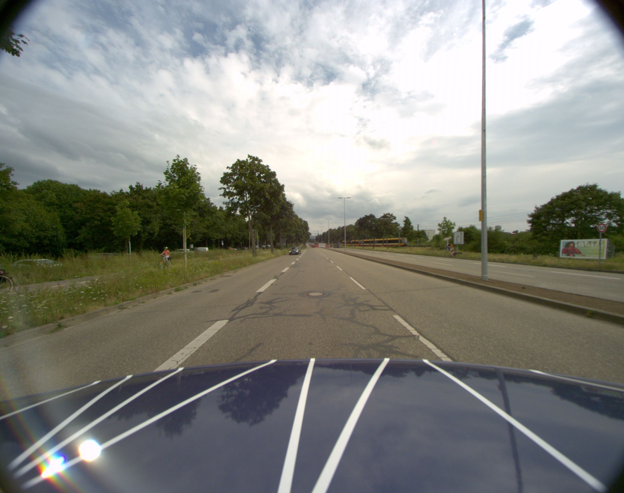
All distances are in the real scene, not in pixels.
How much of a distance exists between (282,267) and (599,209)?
4653 centimetres

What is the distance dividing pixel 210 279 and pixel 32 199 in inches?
845

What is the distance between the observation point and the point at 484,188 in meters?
7.59

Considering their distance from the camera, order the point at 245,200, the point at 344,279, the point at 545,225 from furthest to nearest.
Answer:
the point at 545,225 → the point at 245,200 → the point at 344,279

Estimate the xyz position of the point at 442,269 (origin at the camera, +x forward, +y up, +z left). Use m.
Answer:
(15.66, -1.42, -9.23)

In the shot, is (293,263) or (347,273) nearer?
(347,273)

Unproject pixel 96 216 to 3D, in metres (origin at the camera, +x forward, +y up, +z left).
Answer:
(27.38, 4.09, 27.05)

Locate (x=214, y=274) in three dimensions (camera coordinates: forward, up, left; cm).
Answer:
(1254, -146, 564)

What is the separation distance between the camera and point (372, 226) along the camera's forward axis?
66.5 m

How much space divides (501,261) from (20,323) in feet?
95.7

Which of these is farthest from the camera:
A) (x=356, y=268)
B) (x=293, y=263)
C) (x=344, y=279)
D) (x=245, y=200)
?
(x=245, y=200)

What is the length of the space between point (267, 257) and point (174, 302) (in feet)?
64.6

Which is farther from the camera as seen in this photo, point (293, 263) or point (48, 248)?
point (48, 248)

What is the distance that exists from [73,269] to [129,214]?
9257 mm

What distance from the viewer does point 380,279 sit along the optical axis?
429 inches

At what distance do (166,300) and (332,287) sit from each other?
240 inches

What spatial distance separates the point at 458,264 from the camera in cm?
1946

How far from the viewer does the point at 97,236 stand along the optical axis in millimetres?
36482

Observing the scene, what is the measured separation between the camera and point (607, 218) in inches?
1236

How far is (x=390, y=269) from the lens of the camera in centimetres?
1511

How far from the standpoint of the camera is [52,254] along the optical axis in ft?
88.0

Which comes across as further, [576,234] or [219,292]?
[576,234]

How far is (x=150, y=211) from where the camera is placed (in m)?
30.7
